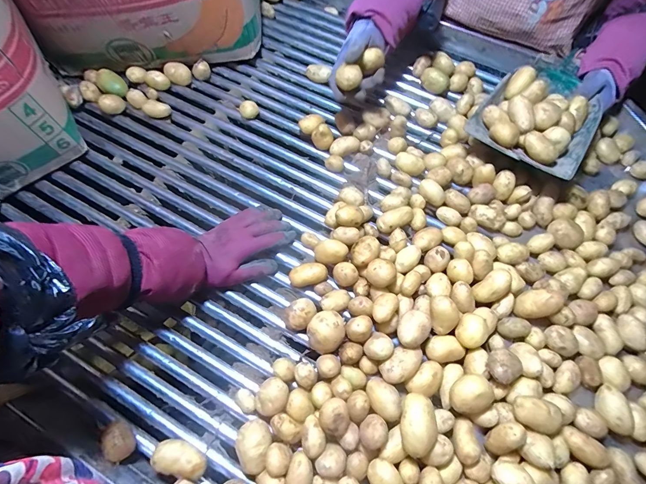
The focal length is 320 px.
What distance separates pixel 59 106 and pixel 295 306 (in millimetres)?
561

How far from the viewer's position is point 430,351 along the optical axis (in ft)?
1.475

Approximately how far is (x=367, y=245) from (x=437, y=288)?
0.121 meters

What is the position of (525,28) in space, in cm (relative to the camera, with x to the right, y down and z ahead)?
(38.5, -40.7, 61.4)

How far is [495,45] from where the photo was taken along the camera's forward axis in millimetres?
681

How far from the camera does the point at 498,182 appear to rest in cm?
55.1

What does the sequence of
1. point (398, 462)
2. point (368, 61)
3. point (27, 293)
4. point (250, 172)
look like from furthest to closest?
point (250, 172)
point (368, 61)
point (398, 462)
point (27, 293)

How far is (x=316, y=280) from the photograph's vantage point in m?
0.484

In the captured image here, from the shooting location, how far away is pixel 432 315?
1.470 feet

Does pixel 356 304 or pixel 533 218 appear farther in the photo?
pixel 533 218

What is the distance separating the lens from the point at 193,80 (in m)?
0.668

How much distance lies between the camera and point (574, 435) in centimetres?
40.8

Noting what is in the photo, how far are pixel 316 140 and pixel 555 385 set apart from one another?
52.6 centimetres

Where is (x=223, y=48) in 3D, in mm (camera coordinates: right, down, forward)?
(-197, -383, 638)

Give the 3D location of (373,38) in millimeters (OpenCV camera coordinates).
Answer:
(84, -341, 540)

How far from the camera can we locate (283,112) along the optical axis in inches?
25.61

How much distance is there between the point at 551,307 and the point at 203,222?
550mm

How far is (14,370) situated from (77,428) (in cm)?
25.2

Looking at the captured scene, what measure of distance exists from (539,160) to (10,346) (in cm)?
67.4

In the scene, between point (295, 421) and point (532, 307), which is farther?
point (532, 307)

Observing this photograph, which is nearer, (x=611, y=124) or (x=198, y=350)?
(x=198, y=350)

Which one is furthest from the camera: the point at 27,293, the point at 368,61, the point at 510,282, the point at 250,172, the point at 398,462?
the point at 250,172

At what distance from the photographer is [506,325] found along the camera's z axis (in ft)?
1.525
